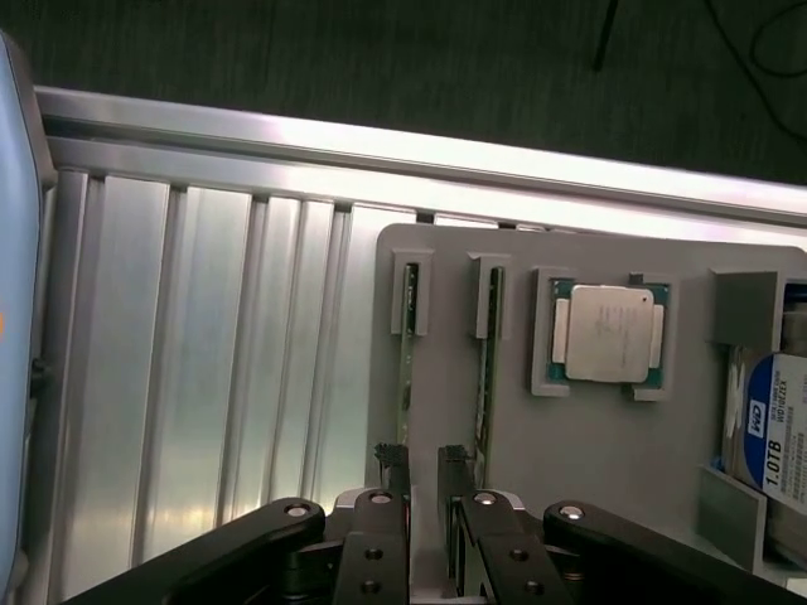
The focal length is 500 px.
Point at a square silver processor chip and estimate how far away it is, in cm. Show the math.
Pixel: (609, 339)
Opposite edges: (606, 381), (613, 286)
Apparent span = sqrt((613 - 606)^2 + (381 - 286)^2) = 95 px
Physical span: about 4.2 cm
Depth = focal length * physical span / apparent span = 500 * 4.2 / 95 = 22.1 cm
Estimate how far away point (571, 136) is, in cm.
107.5
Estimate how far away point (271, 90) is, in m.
1.053
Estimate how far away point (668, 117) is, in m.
1.083
